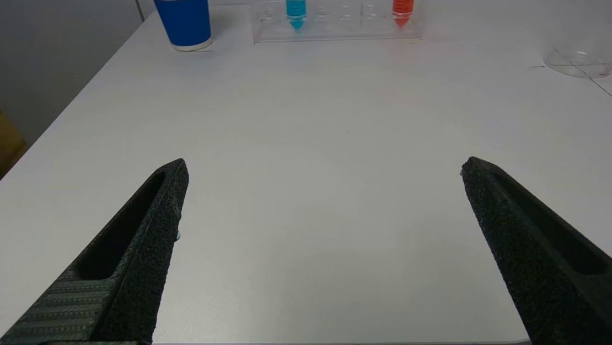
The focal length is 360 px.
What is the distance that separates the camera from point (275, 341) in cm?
20.5

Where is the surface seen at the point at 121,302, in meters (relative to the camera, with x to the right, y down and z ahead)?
(-0.038, 0.027, 0.072)

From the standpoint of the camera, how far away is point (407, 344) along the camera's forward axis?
0.660ft

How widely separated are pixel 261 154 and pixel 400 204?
5.14 inches

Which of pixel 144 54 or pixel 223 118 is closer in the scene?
pixel 223 118

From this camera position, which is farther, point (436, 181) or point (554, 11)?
point (554, 11)

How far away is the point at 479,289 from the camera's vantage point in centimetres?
22.4

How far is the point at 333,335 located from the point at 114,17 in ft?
2.459

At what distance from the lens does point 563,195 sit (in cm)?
28.0

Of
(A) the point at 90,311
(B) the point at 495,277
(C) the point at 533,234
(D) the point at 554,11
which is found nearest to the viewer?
(A) the point at 90,311

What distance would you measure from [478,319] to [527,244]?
150mm

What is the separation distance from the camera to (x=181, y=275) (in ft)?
0.782

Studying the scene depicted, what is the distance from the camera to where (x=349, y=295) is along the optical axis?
0.224 m

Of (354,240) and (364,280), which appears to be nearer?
(364,280)

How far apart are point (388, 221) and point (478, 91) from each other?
219 millimetres

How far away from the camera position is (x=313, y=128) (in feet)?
1.158

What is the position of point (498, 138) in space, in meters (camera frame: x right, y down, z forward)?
(0.178, -0.031, 0.332)

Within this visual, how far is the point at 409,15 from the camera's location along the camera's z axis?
1.600 ft

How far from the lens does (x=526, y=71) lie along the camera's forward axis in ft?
1.384

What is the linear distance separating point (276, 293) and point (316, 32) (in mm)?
404

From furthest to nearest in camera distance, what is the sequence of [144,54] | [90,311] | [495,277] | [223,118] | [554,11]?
[554,11]
[144,54]
[223,118]
[495,277]
[90,311]

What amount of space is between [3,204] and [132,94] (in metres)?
0.177

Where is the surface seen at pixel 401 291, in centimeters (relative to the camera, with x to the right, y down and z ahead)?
(6.0, 7.5, 22.5)
